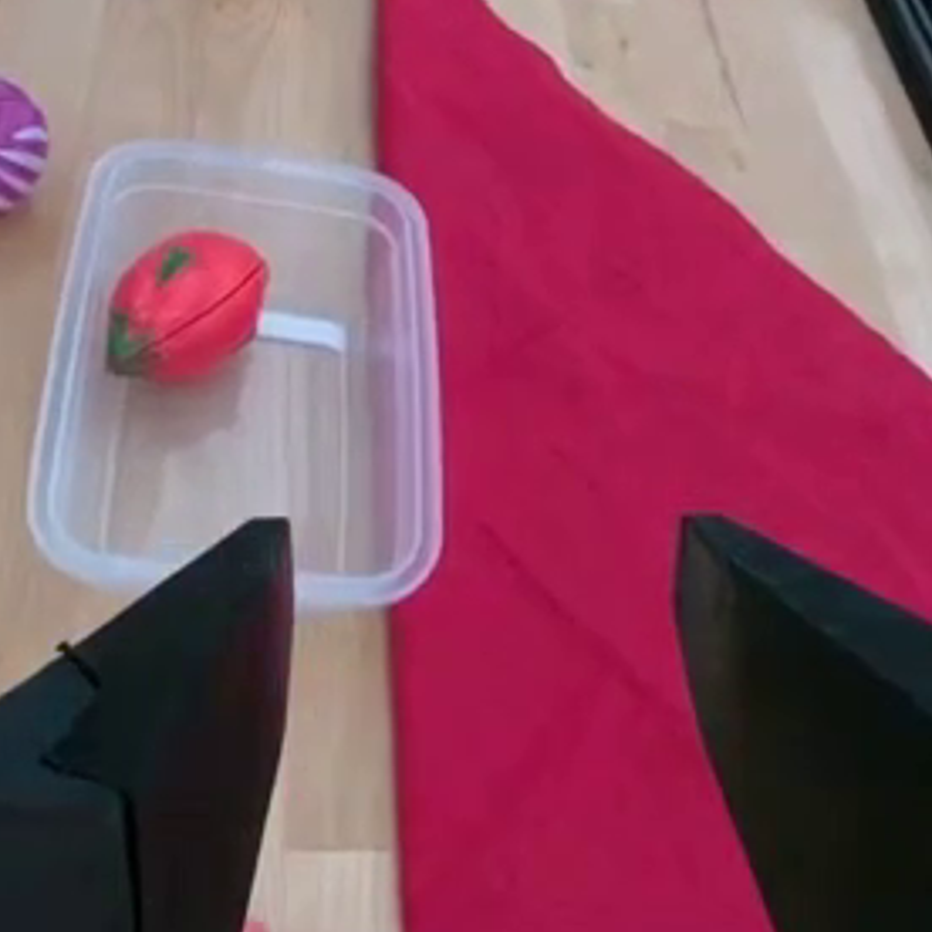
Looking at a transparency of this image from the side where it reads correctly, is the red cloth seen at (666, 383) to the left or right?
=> right
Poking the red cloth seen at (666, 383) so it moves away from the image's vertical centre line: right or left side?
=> left
